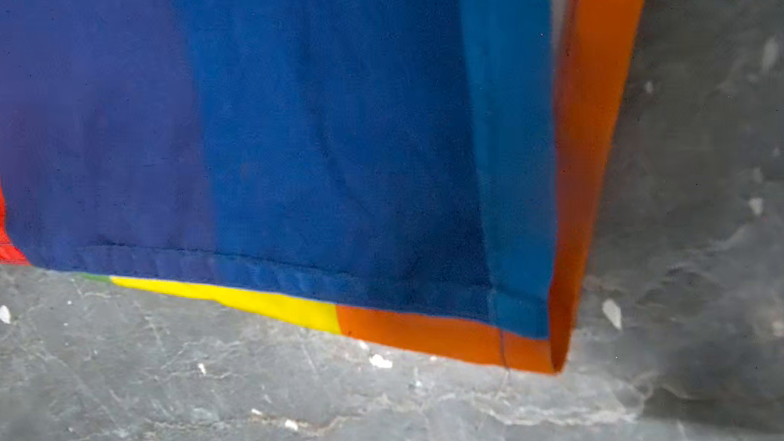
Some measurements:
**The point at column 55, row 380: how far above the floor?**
Its height is 0 mm.

